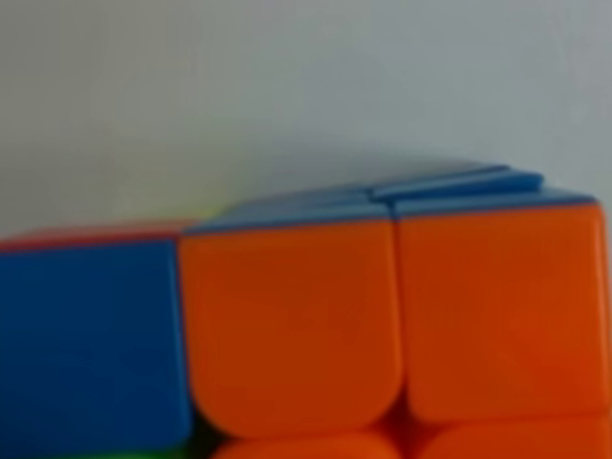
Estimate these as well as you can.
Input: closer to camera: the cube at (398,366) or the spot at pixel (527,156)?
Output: The cube at (398,366)
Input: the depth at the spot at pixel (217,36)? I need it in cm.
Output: About 14.0 cm
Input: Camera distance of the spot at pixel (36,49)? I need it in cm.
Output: About 14.1 cm
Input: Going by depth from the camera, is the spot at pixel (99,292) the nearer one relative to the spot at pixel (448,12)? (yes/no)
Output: Yes
